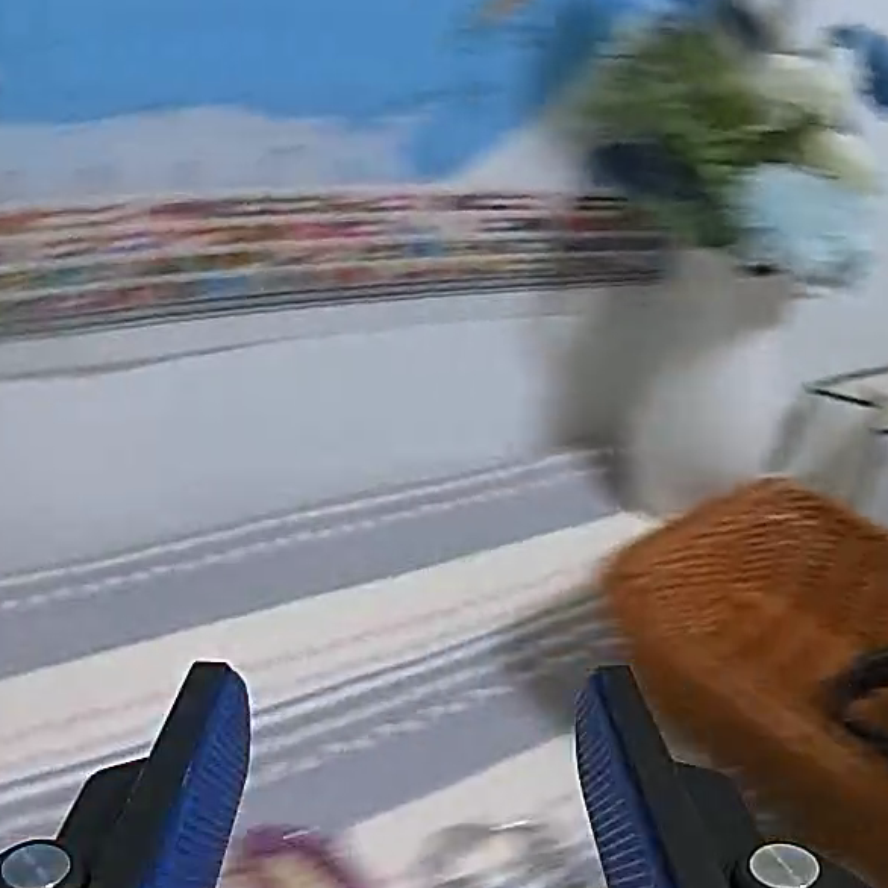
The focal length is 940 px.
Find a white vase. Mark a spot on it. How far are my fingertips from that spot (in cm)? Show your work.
Where the fingertips would meet: at (419, 684), depth ≈ 13.1 cm
White vase: at (714, 393), depth ≈ 51.8 cm
Forward = object depth - fingertip depth = 51.8 - 13.1 = 38.7 cm
Right of the fingertips ≈ 16.8 cm
Down from the fingertips ≈ -6.2 cm
Total distance = √(forward² + right² + down²) = √(38.7² + 16.8² + (-6.2)²) = 42.6 cm
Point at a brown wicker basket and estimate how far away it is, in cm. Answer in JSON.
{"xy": [764, 591], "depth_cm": 49.0}
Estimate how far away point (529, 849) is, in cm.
33.8
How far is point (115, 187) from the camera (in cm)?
38.2
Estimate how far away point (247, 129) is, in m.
0.403
